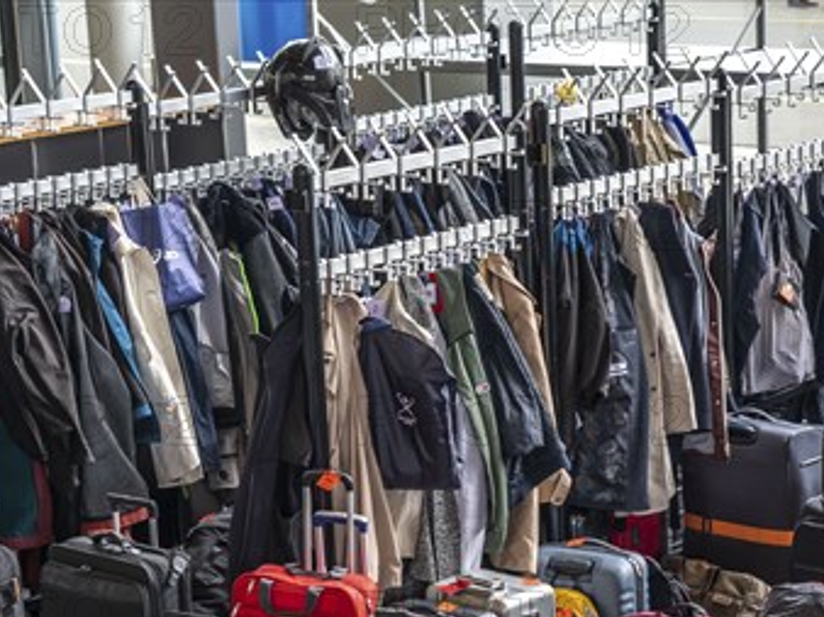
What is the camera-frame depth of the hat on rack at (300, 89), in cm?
738.7
